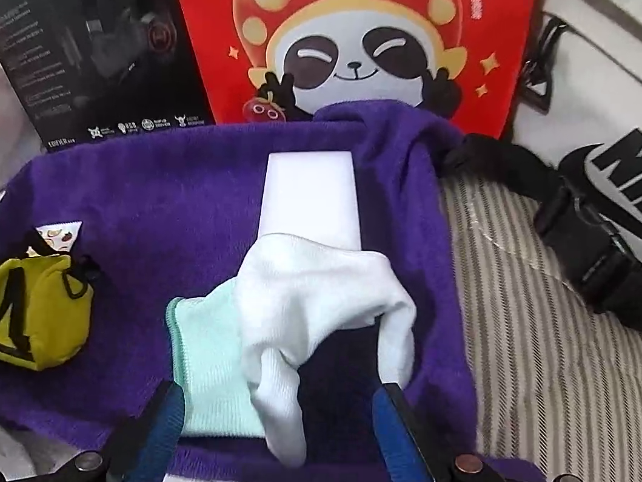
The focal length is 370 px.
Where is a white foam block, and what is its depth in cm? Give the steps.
Position in the image: (309, 199)
Edge pixels: (264, 189), (356, 202)
Apparent size = sqrt((356 - 264)^2 + (202 - 189)^2) = 93 px
True size: about 5.0 cm
Depth = focal length * true size / apparent size = 370 * 5.0 / 93 = 19.9 cm
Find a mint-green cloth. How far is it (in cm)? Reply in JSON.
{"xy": [205, 336], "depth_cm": 17.1}
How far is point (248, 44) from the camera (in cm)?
21.2
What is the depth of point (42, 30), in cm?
21.0
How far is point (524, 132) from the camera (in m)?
0.203
